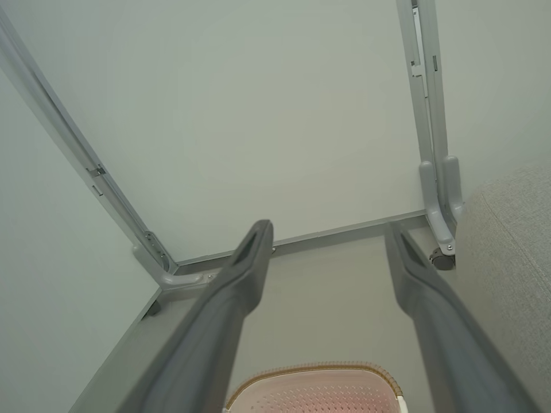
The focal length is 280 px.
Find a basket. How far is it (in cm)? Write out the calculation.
Position in the image: (312, 366)
Endpoints: (237, 387), (400, 387)
Apparent size = 400 - 237 = 163 px
Physical size ≈ 26.5 cm
Distance from the camera = focal length × physical size / apparent size = 280 × 26.5 / 163 = 45.5 cm
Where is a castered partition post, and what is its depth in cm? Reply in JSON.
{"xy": [437, 223], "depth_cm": 80.1}
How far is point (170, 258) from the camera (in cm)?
106.3
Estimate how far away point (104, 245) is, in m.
0.797
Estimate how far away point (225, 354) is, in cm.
6.9
